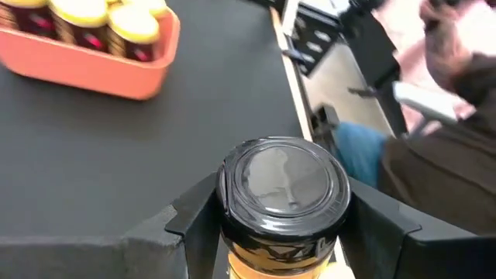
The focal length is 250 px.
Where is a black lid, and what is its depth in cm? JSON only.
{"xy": [283, 182], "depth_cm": 8.4}
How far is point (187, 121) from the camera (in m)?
0.38
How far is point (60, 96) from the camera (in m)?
0.32
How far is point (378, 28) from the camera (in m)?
2.35
